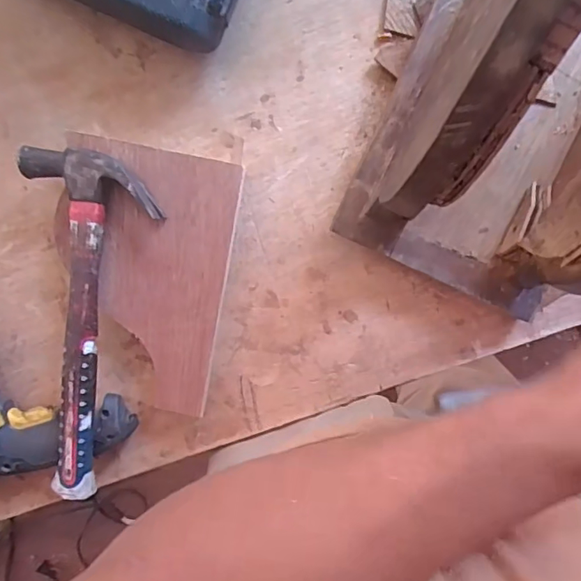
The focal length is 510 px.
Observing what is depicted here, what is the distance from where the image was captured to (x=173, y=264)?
477mm

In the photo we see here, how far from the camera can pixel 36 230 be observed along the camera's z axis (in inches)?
19.82

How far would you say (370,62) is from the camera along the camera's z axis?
1.560 ft

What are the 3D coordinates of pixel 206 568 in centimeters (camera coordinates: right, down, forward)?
(-3.0, 10.1, 18.3)

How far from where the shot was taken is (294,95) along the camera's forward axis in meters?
0.487

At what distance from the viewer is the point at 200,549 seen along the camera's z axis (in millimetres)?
188

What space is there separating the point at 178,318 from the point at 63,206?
5.91 inches

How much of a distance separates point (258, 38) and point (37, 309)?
13.72 inches

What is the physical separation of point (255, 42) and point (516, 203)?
286 millimetres

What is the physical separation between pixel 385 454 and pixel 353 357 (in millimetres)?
319

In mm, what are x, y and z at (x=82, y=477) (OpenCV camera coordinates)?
(-197, 177, 478)

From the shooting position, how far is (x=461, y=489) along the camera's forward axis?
178 millimetres

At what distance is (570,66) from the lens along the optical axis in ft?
1.445

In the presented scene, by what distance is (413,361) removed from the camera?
50.8 cm

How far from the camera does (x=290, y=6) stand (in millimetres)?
475

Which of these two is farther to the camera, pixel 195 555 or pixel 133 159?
pixel 133 159

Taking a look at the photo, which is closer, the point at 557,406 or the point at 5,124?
the point at 557,406

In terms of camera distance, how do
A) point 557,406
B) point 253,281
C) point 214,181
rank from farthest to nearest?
point 253,281
point 214,181
point 557,406

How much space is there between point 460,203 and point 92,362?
0.366m

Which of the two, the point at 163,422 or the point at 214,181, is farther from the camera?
the point at 163,422

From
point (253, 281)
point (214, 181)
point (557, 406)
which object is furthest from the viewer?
point (253, 281)

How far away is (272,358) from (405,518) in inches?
13.42

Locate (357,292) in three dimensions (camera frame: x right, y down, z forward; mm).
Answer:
(67, 2, 504)
